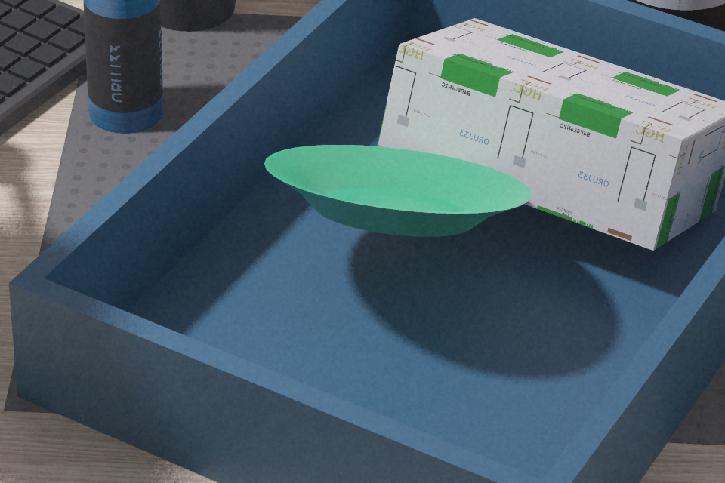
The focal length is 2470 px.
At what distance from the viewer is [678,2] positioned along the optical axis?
1.495 metres

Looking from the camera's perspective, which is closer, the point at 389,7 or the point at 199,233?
the point at 199,233

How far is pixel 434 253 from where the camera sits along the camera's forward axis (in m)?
1.364

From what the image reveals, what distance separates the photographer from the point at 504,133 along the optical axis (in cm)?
134.1

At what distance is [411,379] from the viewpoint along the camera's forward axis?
1.281 m

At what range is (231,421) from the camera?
46.84 inches

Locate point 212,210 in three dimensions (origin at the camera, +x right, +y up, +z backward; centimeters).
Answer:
(-8.3, 1.7, -136.7)

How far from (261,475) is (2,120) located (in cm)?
33.9

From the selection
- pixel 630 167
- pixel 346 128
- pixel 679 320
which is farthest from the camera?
pixel 346 128

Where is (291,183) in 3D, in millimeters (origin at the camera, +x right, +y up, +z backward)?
(-36, 29, -1256)

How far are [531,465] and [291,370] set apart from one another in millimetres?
139

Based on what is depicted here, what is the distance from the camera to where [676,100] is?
4.474 ft

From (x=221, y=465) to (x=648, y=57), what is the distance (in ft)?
1.288

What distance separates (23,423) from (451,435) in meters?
0.217

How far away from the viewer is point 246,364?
1177mm

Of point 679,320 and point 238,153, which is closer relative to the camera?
point 679,320

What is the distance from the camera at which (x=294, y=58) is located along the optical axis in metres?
1.394

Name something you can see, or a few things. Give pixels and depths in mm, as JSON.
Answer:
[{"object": "plate", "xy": [396, 188], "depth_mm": 1339}]
